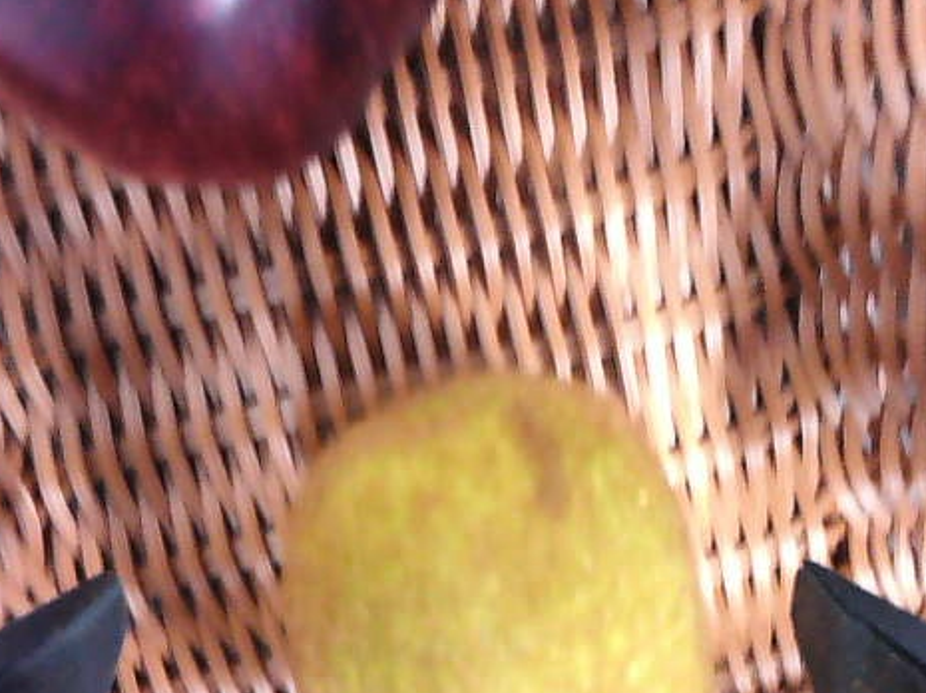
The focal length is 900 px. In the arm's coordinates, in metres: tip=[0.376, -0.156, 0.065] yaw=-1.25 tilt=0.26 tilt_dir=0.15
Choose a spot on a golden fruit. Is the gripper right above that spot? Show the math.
Golden fruit: at (496, 614)
Going straight down, the gripper lands at: (470, 592)
Offset right in the image ≈ 0.002 m
Offset up in the image ≈ 0.003 m
Image right, in the arm's axes = (cos(yaw), sin(yaw)) = (cos(-1.25), sin(-1.25)) = (0.315, -0.949)
Image up, in the arm's axes = (-sin(yaw), cos(yaw)) = (0.949, 0.315)
Move = offset right × image right + offset up × image up = 0.002 × (0.315, -0.949) + 0.003 × (0.949, 0.315) = (0.003, -0.001) m
New position = tip + move = (0.376, -0.156) + (0.003, -0.001) = (0.379, -0.157) m
Distance to move = √(0.003² + (-0.001)²) = 0.003 m
Lined up (within 0.02 m)? 0.003 < 0.02, so yes
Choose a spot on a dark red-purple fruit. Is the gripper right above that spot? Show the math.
Dark red-purple fruit: at (170, 16)
Going straight down, the gripper lands at: (470, 592)
Offset right in the image ≈ -0.029 m
Offset up in the image ≈ 0.068 m
Image right, in the arm's axes = (cos(yaw), sin(yaw)) = (cos(-1.25), sin(-1.25)) = (0.315, -0.949)
Image up, in the arm's axes = (-sin(yaw), cos(yaw)) = (0.949, 0.315)
Move = offset right × image right + offset up × image up = -0.029 × (0.315, -0.949) + 0.068 × (0.949, 0.315) = (0.055, 0.049) m
New position = tip + move = (0.376, -0.156) + (0.055, 0.049) = (0.431, -0.107) m
Distance to move = √(0.055² + 0.049²) = 0.074 m
Lined up (within 0.02 m)? 0.074 ≥ 0.02, so no
